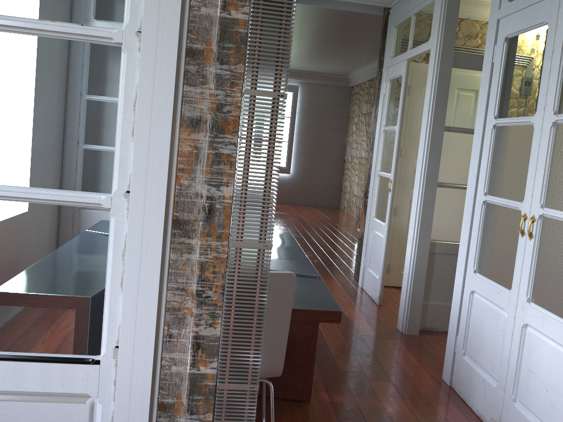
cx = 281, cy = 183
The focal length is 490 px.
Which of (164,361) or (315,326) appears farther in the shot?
(315,326)

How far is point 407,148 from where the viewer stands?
4889 mm

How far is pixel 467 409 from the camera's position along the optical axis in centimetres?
270

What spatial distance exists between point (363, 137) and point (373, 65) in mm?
1426

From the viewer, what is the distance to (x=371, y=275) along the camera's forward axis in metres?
4.61

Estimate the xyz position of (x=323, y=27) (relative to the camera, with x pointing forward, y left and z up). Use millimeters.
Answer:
(6713, -580, 2153)

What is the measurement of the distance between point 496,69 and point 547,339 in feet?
4.80

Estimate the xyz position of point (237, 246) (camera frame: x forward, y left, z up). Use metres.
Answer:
(1.29, 0.12, -0.17)

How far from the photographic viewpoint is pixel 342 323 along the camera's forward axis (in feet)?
12.6

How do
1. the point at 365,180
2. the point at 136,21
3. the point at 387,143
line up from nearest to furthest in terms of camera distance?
the point at 136,21 < the point at 387,143 < the point at 365,180

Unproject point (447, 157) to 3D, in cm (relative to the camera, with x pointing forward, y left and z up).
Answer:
(375, -128, 20)

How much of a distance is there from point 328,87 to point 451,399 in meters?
8.92

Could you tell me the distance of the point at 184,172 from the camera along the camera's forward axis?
128 centimetres

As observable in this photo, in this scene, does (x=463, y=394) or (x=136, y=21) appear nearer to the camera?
(x=136, y=21)

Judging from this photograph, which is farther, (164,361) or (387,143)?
(387,143)

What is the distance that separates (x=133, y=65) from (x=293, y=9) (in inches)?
17.2

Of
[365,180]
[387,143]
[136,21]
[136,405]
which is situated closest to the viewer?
[136,21]

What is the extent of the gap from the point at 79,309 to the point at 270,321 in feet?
2.24

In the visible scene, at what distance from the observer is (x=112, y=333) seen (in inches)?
52.0

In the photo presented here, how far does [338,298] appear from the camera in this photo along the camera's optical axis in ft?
14.7

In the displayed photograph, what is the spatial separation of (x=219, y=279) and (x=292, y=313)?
87cm

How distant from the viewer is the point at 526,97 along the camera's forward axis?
2.47 m

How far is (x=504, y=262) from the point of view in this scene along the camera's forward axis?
8.32 ft
